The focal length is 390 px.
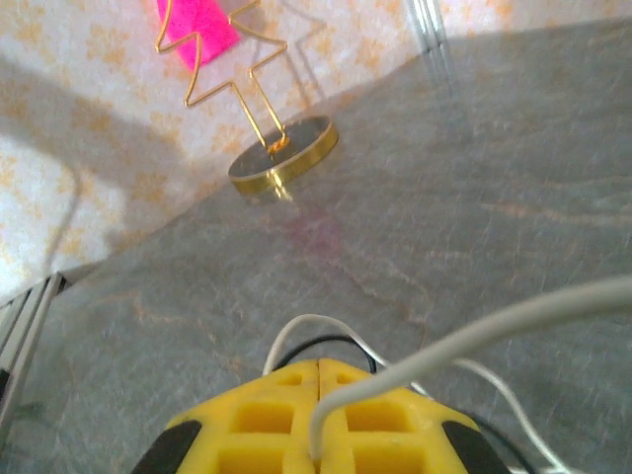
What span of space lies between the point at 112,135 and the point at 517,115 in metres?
0.516

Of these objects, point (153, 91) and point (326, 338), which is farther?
point (153, 91)

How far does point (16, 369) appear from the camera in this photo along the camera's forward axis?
380 mm

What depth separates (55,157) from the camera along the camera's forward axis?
527 mm

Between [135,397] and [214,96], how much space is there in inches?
17.75

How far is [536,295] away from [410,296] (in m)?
0.068

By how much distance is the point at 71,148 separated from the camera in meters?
0.531

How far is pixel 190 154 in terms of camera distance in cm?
59.8

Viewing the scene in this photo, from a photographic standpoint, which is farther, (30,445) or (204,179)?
(204,179)

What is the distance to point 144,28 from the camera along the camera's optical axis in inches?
20.33

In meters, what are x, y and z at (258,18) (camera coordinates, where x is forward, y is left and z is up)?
(0.570, 0.092, 0.320)

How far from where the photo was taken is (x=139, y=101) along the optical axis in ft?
1.787

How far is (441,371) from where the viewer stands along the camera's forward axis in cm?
18.6

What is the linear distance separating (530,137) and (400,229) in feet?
0.435

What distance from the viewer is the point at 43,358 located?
0.378 meters

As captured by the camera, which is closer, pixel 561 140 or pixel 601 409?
pixel 601 409

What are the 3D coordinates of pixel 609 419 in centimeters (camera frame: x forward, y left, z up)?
(14.3, -10.8, -6.9)

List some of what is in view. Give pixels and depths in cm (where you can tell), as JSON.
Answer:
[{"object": "white cable", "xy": [464, 336]}, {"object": "black cable", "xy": [333, 338]}, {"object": "table", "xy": [474, 197], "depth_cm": 28.0}]
